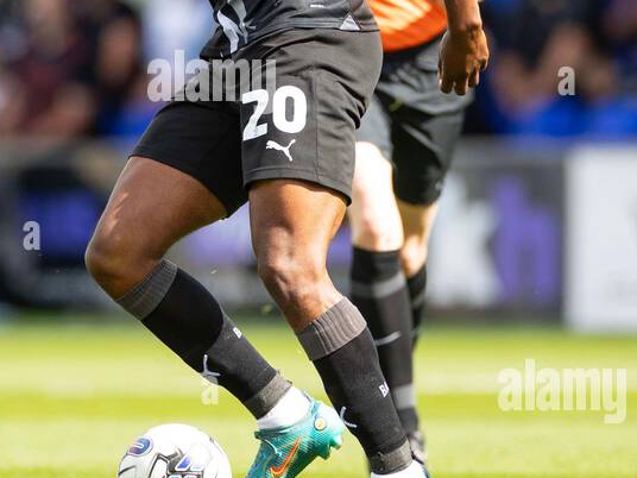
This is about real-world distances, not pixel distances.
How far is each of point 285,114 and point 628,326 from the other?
9.84 m

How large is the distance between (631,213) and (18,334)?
445 centimetres

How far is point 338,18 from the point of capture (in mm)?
7176

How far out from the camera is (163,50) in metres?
18.2

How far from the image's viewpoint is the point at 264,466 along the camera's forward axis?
24.9ft

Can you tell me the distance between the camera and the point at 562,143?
1732 cm

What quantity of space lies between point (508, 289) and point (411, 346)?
27.1ft

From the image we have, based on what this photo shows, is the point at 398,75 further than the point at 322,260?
Yes

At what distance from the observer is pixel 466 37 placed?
7.01m

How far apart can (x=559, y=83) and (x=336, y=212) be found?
1038 cm

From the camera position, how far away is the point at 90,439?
35.0 ft

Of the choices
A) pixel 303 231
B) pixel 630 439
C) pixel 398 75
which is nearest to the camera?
pixel 303 231

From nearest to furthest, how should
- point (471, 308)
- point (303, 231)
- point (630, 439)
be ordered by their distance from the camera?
point (303, 231) < point (630, 439) < point (471, 308)

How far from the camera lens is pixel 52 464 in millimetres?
9665

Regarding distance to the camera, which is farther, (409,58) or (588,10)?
(588,10)

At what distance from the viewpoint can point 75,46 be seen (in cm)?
1857

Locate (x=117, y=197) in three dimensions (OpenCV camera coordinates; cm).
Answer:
(-61, -12, 727)

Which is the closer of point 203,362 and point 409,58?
point 203,362

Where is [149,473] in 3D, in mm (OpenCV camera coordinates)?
(-513, 711, 7255)

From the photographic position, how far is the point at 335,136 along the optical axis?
7030 millimetres

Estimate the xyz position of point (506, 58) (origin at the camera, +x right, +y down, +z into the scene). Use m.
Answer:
(1.39, -1.33, 17.63)

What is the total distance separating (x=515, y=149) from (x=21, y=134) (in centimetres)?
406

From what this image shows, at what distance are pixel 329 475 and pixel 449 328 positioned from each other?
24.7 ft
